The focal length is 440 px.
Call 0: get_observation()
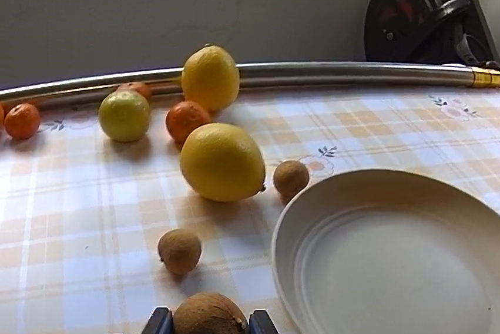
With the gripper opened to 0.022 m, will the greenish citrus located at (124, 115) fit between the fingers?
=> no
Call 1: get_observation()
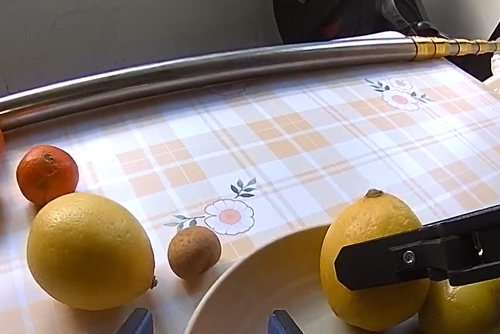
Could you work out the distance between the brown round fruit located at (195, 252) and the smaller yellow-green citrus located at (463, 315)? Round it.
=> 0.14 m
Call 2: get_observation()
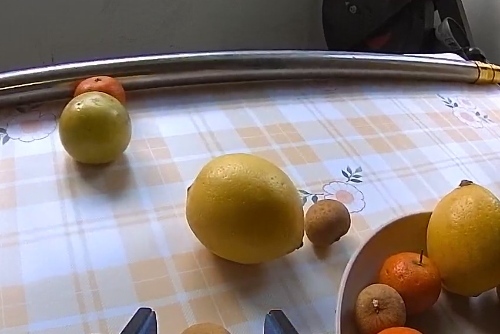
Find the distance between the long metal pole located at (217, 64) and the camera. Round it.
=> 0.36 m
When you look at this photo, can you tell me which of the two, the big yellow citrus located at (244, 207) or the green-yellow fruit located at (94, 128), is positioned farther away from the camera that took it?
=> the green-yellow fruit
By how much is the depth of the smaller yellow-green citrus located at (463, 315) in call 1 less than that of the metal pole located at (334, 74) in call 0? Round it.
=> 0.30 m
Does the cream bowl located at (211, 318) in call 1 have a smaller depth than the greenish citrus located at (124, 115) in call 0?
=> yes
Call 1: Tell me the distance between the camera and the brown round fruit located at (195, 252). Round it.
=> 0.22 m
